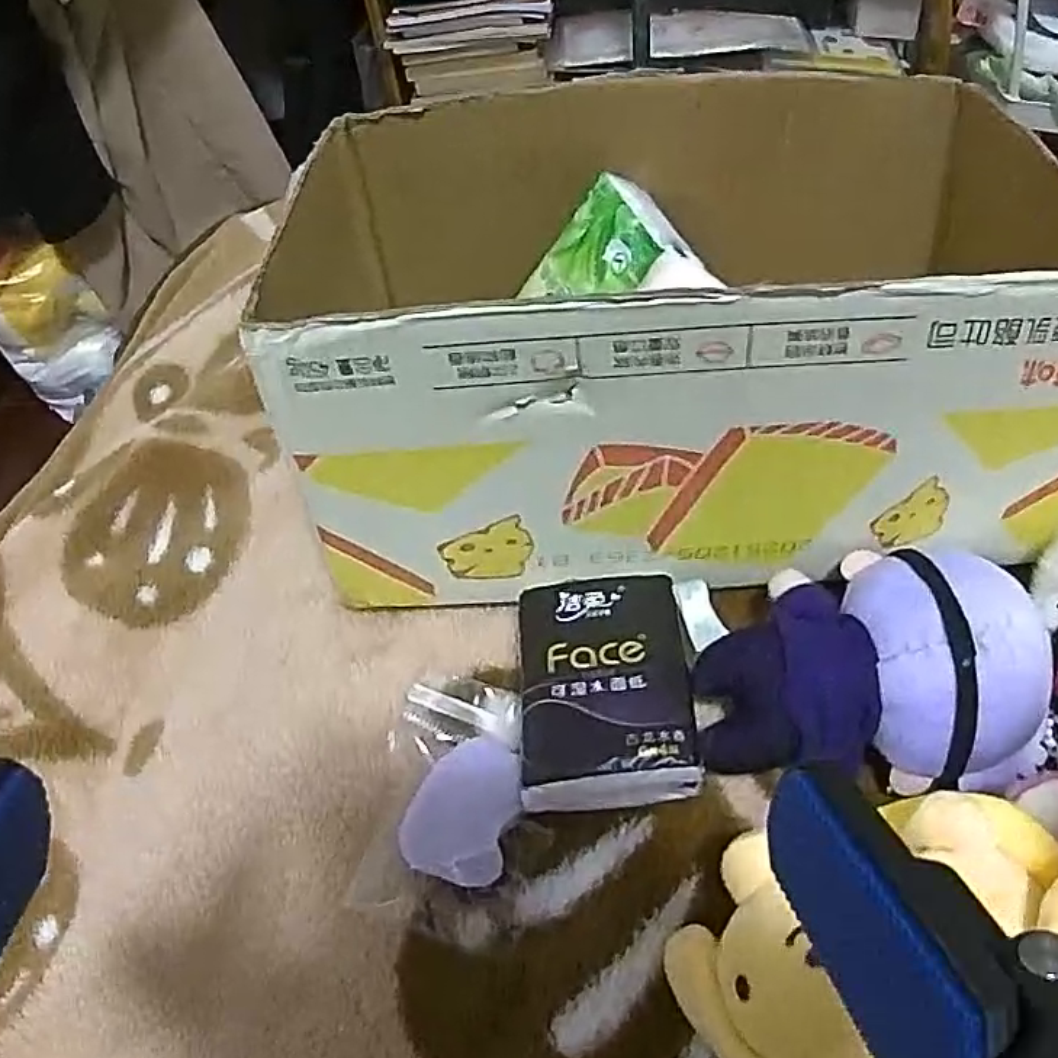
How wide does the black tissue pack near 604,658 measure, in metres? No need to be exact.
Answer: Something like 0.05 metres.
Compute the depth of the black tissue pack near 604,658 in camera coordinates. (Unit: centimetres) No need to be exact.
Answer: Somewhere near 24 centimetres.
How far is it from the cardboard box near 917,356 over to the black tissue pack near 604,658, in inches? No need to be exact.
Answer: approx 5 inches
